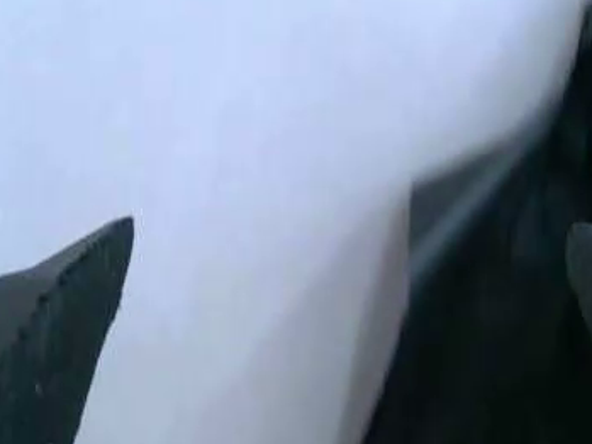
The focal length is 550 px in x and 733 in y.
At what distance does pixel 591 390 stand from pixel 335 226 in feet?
0.768

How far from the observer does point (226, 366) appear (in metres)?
0.449

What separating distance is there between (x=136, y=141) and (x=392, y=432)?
242 millimetres

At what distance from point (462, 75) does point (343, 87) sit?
8.9cm

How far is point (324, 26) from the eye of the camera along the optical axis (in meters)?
0.385

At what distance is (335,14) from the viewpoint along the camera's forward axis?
38.4 cm

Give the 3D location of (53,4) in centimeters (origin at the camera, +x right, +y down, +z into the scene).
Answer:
(-15.7, -10.6, 36.1)

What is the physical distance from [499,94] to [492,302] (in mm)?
118

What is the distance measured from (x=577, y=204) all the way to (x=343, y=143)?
186mm

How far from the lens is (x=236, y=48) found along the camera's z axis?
1.255ft

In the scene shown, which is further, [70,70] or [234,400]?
[234,400]

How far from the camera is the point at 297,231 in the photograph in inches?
16.72

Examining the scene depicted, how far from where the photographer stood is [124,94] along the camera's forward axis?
38.1 centimetres

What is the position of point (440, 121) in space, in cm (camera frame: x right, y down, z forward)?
(10.9, -5.7, 41.3)

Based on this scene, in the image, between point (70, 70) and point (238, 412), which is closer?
point (70, 70)

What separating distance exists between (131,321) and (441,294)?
23.5cm

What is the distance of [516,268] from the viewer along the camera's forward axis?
41.5 cm

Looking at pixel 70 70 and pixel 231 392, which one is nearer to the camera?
pixel 70 70

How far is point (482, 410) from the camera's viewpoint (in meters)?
0.447

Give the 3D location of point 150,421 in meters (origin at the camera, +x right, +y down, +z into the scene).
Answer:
(-0.120, 0.124, 0.454)

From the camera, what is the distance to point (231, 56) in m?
0.383
